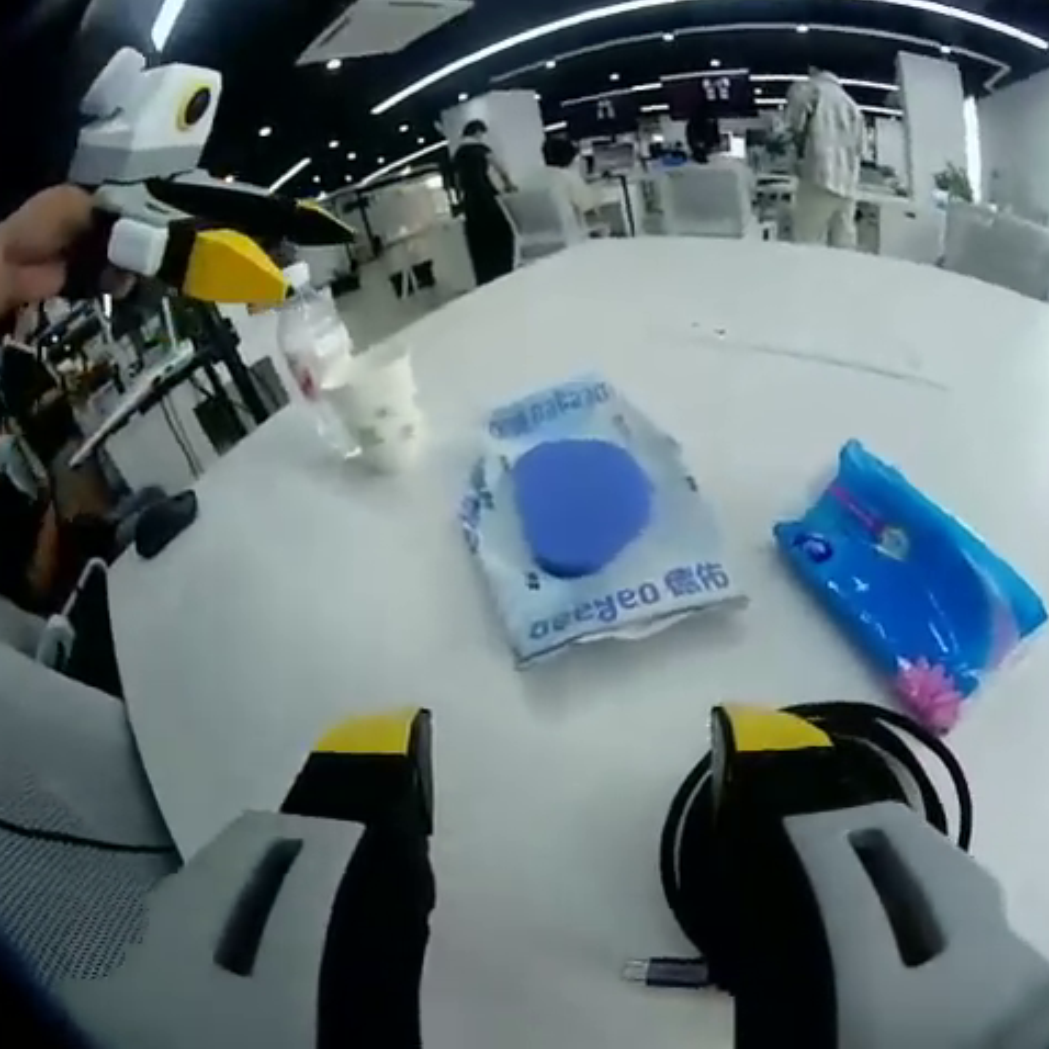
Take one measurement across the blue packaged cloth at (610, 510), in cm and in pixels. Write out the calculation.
Real size ≈ 12.0 cm
Edge pixels: (480, 563), (690, 478)
Size in pixels = √((690 - 480)² + (563 - 478)²) = 227 px
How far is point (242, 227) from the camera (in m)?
0.180
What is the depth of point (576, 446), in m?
0.289
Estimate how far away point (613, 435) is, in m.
0.293
